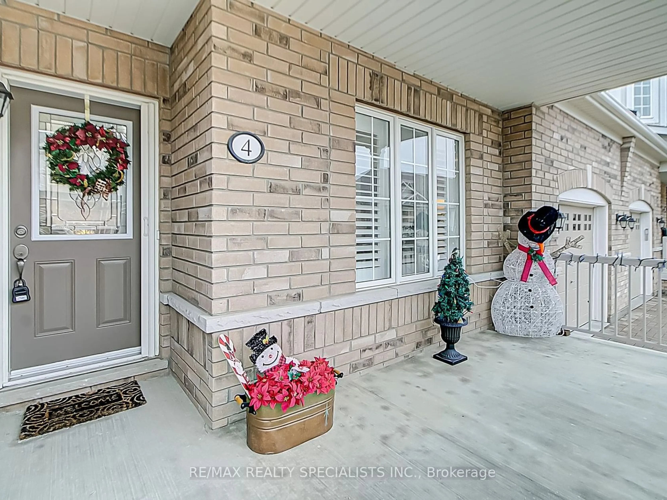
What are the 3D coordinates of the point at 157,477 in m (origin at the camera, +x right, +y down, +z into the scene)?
(-0.82, 1.07, 1.77)

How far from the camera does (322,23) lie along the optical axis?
2575mm

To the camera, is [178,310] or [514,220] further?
[514,220]

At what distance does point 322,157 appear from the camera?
2.69 m

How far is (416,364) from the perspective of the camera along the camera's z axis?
3182mm

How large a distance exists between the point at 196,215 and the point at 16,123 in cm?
131

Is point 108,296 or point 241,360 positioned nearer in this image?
point 241,360

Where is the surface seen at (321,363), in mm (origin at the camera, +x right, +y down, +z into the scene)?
(-71, 667, 2192)

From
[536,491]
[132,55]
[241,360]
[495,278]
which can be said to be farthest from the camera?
[495,278]

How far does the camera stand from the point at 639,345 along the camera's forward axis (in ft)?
11.7

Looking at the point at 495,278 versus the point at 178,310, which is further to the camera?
the point at 495,278

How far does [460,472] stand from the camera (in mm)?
1793

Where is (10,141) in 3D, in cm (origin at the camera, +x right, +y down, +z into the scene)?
(-207, -70, 245)

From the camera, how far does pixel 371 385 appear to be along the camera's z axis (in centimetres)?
276

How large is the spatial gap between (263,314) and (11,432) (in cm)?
152

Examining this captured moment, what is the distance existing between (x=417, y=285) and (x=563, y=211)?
304 cm

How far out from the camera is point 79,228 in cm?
271

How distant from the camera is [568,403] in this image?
2.45 metres

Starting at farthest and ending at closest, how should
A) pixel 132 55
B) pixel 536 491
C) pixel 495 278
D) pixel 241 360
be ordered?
pixel 495 278
pixel 132 55
pixel 241 360
pixel 536 491

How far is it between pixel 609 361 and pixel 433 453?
2300 millimetres

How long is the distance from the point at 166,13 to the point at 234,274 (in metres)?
1.76

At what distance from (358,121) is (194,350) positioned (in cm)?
216

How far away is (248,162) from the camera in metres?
2.30
